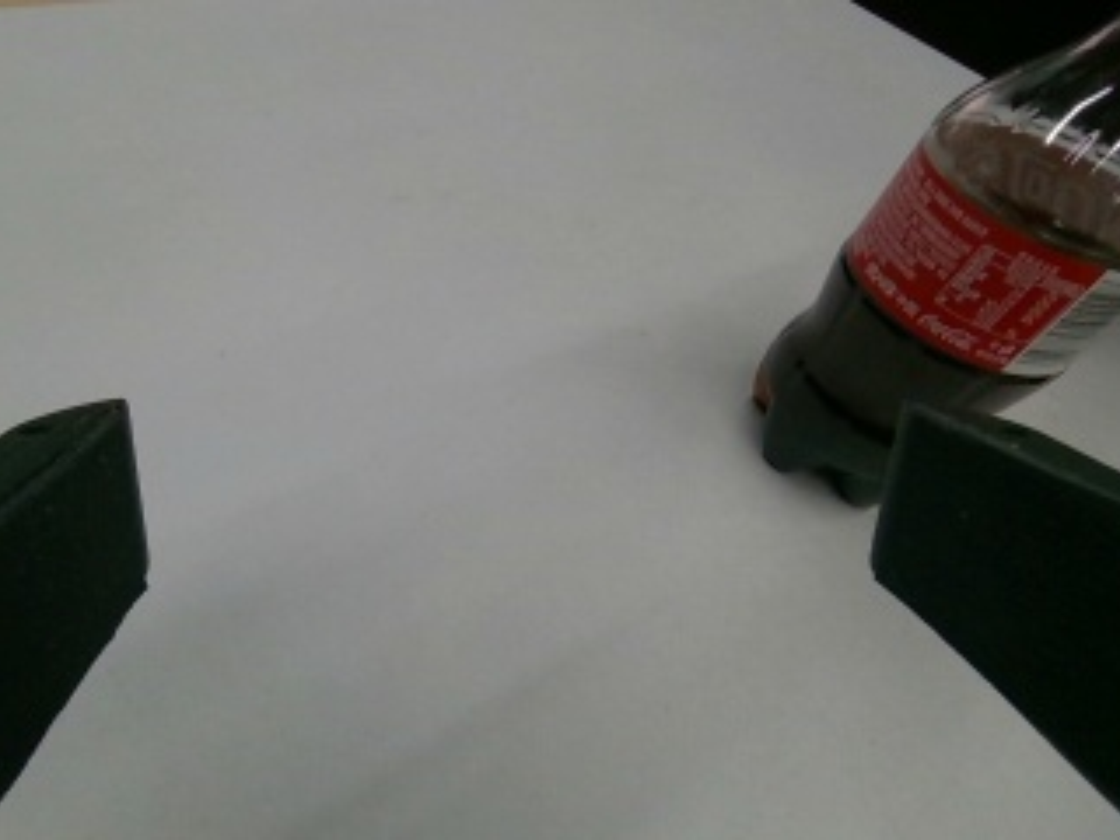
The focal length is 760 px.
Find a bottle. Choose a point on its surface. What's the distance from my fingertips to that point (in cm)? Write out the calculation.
Where the fingertips would meet: at (523, 470), depth ≈ 11.4 cm
Bottle: at (981, 285), depth ≈ 18.6 cm
Ahead = object depth − fingertip depth = 18.6 − 11.4 = 7.2 cm
Right of the fingertips ≈ 11.9 cm
Down from the fingertips ≈ -4.1 cm
Distance = √(ahead² + right² + down²) = √(7.2² + 11.9² + (-4.1)²) = 14.5 cm
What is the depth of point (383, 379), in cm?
23.1
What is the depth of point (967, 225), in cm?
18.4
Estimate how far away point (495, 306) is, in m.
0.26
